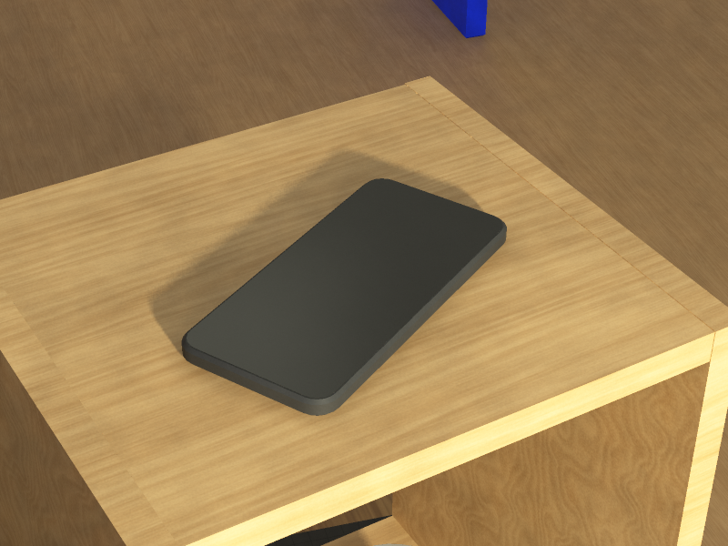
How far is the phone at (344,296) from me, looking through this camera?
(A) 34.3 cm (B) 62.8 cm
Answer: (B) 62.8 cm
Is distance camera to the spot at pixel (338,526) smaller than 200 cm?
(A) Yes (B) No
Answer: (A) Yes
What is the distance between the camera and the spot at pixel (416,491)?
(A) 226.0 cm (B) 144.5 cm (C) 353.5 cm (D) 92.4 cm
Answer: (D) 92.4 cm
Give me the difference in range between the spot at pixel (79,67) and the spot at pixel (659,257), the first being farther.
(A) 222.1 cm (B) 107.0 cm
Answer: (A) 222.1 cm
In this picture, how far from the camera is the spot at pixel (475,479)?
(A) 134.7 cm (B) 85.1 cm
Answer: (B) 85.1 cm
